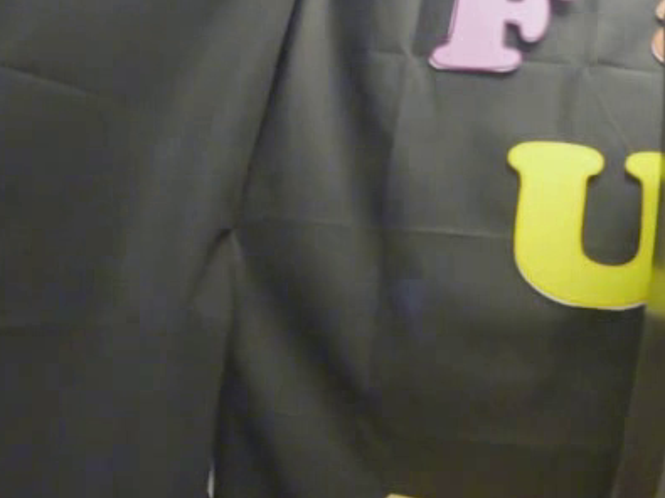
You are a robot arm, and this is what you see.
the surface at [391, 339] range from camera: 36.7 in
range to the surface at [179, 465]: 34.6 in
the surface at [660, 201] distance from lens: 25.6 in
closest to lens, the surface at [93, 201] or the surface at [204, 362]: the surface at [93, 201]
